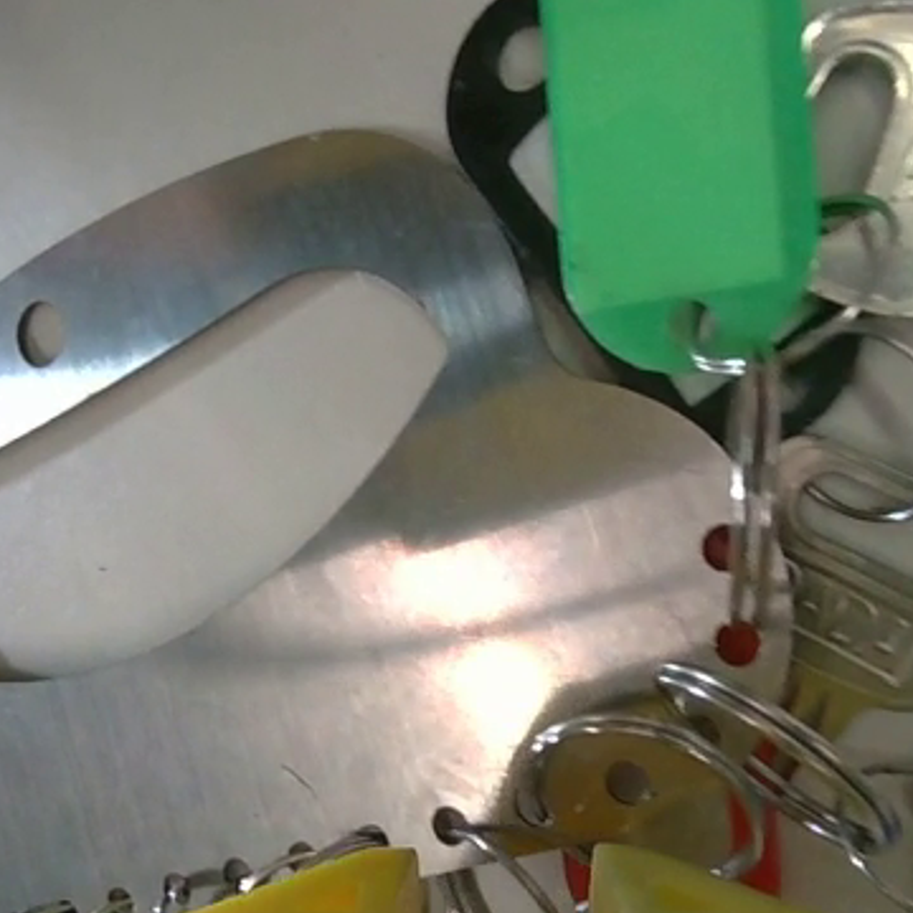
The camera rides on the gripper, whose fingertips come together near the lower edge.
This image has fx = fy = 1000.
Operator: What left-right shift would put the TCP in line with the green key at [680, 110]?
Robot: I'd say 0.6 in right.
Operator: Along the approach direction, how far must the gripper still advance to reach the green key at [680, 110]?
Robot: 0.8 in in the pointing direction.
